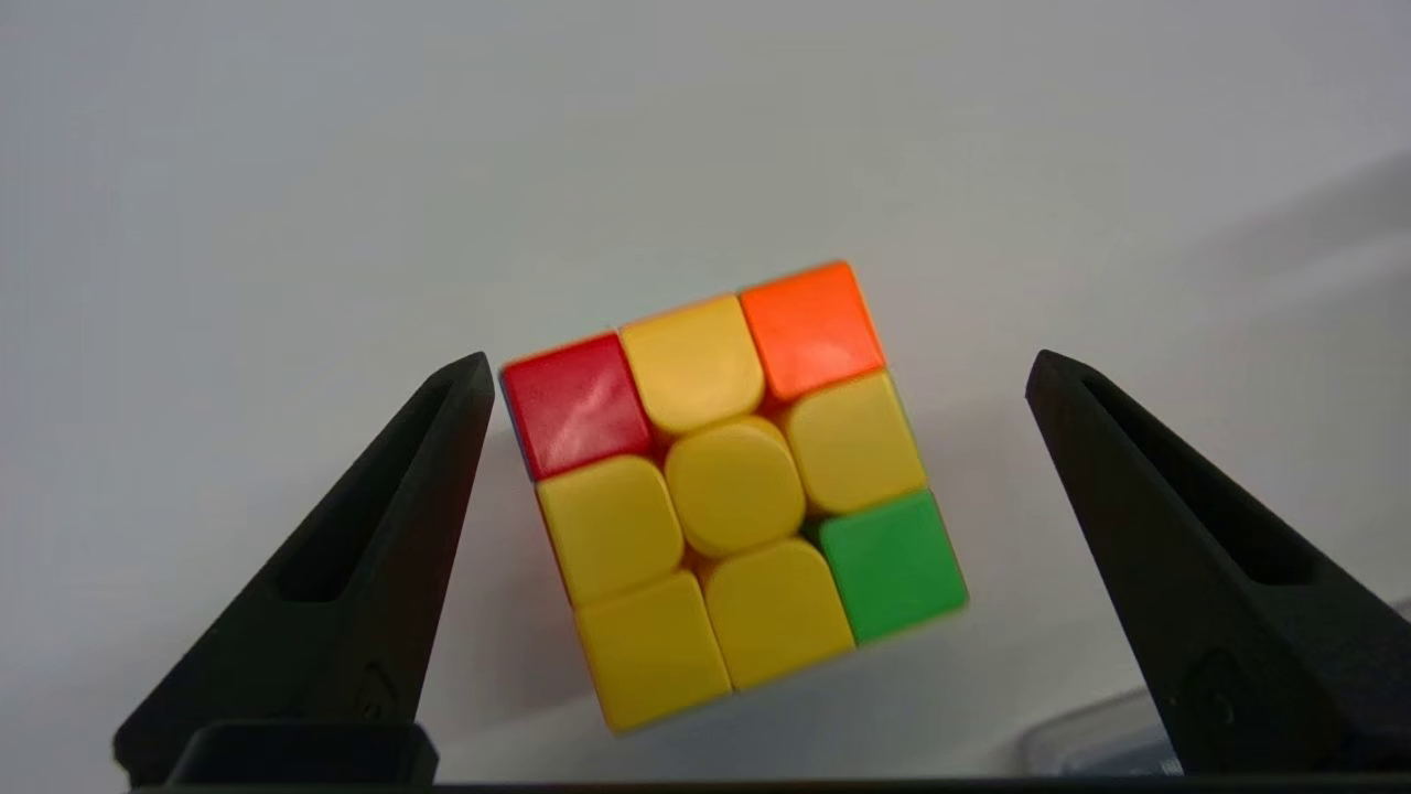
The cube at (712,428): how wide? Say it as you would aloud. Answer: Six centimetres
